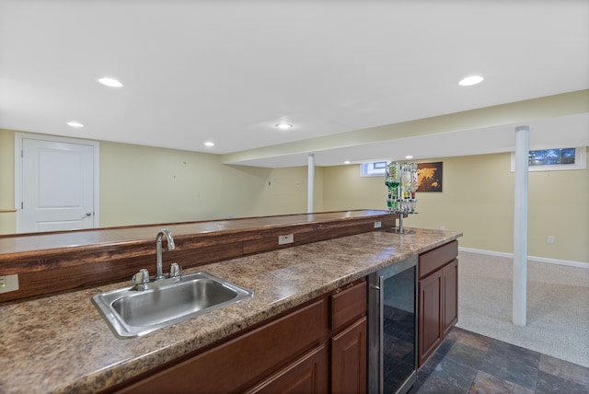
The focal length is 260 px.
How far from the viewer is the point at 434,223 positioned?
602 centimetres

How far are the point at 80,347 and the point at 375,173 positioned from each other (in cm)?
707

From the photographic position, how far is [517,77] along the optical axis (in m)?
2.05

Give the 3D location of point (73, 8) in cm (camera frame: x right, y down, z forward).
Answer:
(-111, -94, 132)

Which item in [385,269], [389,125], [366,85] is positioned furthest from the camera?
[389,125]

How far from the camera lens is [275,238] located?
169cm

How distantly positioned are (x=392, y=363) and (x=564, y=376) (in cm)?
143

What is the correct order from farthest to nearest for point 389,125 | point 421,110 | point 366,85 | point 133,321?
point 389,125 > point 421,110 > point 366,85 > point 133,321

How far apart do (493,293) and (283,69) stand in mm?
3659

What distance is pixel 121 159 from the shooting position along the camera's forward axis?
4.82 m

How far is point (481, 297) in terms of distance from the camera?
126 inches

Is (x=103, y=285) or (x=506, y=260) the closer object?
(x=103, y=285)

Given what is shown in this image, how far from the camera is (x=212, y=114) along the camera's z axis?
3.10 m

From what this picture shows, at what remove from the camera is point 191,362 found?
707mm

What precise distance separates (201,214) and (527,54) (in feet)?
19.1

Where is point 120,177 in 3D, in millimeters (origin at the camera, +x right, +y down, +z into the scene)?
(-3175, -360, 4805)

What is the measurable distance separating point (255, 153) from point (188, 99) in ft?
9.43

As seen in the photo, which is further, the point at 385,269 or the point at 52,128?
the point at 52,128

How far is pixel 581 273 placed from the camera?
411cm

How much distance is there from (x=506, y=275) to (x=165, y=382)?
4.89 m

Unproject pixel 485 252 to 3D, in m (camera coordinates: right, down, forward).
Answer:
(3.84, 1.12, 5.30)

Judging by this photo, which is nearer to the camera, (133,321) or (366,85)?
(133,321)

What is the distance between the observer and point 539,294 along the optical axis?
335 cm
